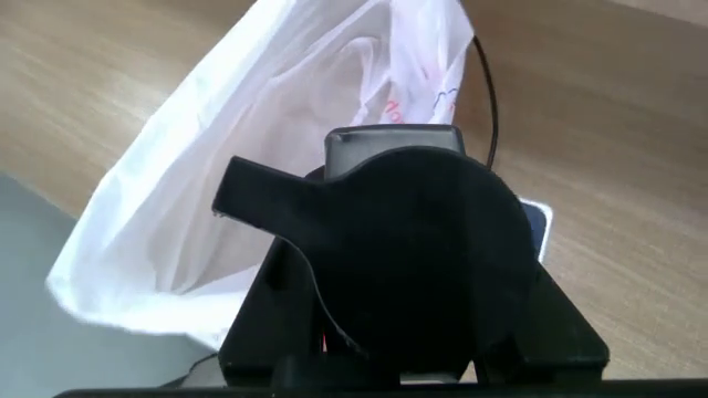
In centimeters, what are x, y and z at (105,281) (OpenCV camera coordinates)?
(-15.5, 5.3, 22.6)

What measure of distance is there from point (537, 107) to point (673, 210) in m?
0.143

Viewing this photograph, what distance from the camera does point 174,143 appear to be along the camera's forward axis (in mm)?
233

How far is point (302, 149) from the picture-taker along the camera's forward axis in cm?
35.5

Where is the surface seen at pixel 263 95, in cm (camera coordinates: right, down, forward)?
(-7.1, -8.0, 28.8)

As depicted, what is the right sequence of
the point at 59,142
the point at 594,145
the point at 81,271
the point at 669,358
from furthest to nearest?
1. the point at 59,142
2. the point at 594,145
3. the point at 669,358
4. the point at 81,271

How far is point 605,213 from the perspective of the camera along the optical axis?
0.312 metres

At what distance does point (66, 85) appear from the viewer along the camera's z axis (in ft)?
1.453

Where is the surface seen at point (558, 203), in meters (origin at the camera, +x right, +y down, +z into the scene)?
(0.180, 0.007, 0.319)

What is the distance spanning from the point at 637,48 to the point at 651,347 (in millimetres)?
286

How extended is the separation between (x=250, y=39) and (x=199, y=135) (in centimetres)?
7.5

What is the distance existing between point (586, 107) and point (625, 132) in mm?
40

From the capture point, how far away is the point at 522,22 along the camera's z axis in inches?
15.56

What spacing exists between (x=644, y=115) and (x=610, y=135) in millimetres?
39

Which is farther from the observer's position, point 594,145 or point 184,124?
point 594,145

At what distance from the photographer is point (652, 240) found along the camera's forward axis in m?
0.299

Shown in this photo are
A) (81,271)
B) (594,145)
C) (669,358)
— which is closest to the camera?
(81,271)

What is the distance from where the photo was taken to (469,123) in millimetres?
356

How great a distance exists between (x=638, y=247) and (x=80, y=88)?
610 millimetres

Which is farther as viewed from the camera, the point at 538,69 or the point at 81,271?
the point at 538,69

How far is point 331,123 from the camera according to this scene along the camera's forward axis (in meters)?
0.366

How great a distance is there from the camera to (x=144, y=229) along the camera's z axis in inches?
9.29

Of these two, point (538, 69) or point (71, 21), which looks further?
point (71, 21)
